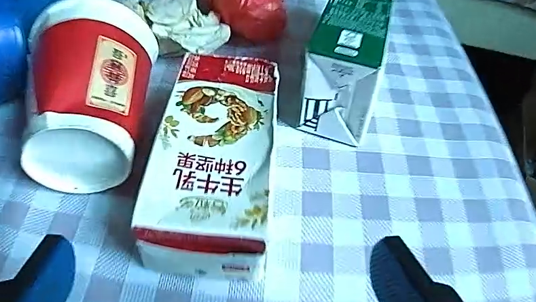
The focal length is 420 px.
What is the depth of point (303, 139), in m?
0.221
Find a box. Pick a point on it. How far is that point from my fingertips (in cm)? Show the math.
Where the fingertips would meet: at (224, 241), depth ≈ 12.9 cm
Box: at (346, 49), depth ≈ 18.7 cm
Forward = object depth - fingertip depth = 18.7 - 12.9 = 5.8 cm
Right of the fingertips ≈ 5.7 cm
Down from the fingertips ≈ -7.2 cm
Total distance = √(forward² + right² + down²) = √(5.8² + 5.7² + (-7.2)²) = 10.9 cm
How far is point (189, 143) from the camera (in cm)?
17.2
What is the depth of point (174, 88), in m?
0.197
